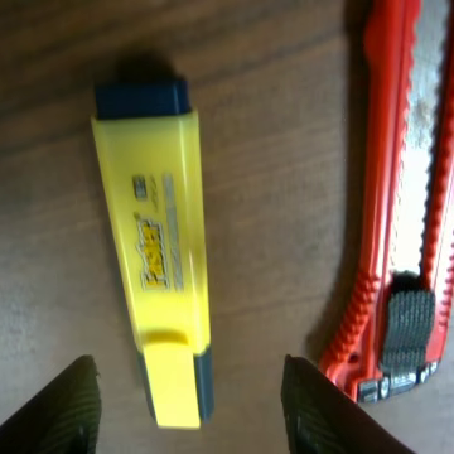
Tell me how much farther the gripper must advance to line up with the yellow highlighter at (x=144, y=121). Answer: That'd be 2.4 cm.
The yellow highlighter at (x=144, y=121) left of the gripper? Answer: yes
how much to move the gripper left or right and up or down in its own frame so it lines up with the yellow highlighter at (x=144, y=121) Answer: Move the gripper 1.1 cm to the left and 5.4 cm up.
